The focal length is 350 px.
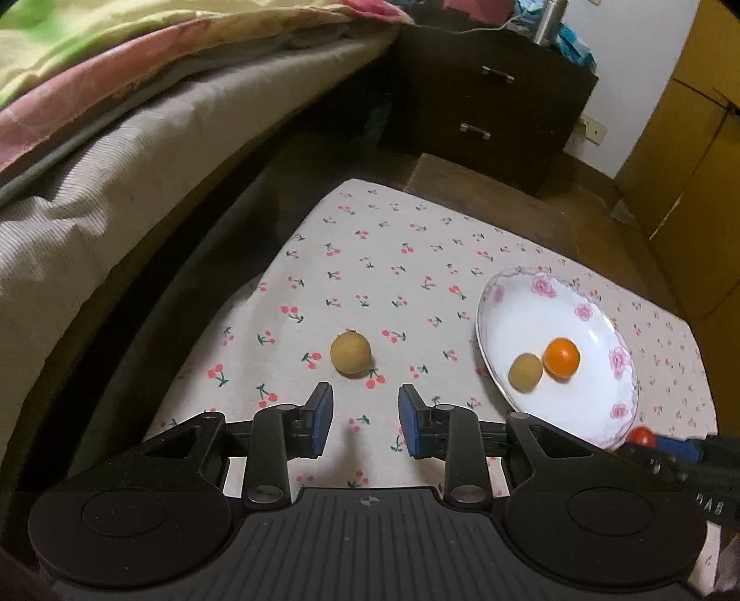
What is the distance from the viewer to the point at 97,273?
0.426 feet

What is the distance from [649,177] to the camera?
920mm

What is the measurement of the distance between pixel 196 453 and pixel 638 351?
17.68 inches

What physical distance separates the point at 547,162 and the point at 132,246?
109.2cm

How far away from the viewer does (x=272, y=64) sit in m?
0.235

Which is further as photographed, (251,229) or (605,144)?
(605,144)

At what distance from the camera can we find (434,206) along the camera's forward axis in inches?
15.87

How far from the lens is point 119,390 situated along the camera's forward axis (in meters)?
0.156

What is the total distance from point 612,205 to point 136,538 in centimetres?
165.2

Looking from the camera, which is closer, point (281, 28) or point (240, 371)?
point (240, 371)

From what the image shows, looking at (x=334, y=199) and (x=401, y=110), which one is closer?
(x=334, y=199)

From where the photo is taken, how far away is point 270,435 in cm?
8.7

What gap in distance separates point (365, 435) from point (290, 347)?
0.266 feet

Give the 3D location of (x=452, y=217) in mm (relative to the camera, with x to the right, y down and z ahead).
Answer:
(98, -113, 394)

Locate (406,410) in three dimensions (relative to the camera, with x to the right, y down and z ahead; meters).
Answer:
(0.014, 0.038, 0.129)

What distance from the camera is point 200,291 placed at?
0.779 ft

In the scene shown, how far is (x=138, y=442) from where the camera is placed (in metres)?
0.176

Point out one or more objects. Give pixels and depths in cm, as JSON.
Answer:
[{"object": "bed", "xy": [115, 138], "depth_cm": 12.4}, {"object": "red fruit", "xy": [640, 436], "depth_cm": 18.1}]
